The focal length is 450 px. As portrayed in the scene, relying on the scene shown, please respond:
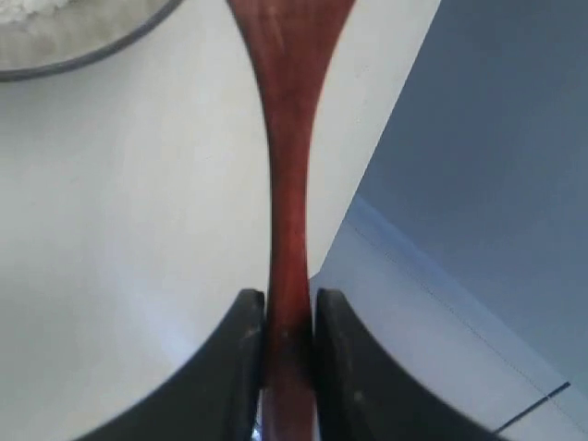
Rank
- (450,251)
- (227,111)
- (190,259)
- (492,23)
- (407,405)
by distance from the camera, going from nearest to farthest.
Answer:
(407,405) → (227,111) → (190,259) → (492,23) → (450,251)

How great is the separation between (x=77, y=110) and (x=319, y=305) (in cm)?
17.7

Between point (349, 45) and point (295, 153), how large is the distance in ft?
0.947

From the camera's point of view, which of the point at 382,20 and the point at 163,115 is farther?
the point at 382,20

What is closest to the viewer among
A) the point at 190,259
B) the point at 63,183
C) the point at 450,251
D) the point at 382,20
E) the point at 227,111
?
the point at 63,183

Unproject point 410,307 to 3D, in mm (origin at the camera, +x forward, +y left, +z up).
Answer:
(910, -229, -171)

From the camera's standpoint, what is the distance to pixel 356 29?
1.117 feet

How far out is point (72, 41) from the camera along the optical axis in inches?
5.42

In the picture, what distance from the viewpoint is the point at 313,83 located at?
0.284ft

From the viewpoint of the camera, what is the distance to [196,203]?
13.54 inches

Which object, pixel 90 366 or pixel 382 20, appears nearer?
pixel 382 20

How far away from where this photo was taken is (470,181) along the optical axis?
72.3 centimetres

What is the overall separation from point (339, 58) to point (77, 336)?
0.291m

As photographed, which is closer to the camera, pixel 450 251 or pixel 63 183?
pixel 63 183

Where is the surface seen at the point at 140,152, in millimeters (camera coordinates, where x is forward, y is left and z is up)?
(269, 90, 41)

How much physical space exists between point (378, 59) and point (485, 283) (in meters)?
0.522

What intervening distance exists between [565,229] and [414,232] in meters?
0.250

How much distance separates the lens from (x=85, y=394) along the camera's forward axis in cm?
42.0

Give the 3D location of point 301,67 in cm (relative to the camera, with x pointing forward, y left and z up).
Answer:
(8.5, -0.1, 2.9)

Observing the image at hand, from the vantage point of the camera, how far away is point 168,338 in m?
0.465

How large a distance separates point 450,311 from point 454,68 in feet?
1.416

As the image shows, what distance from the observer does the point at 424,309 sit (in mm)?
886

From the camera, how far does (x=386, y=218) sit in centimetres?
88.0
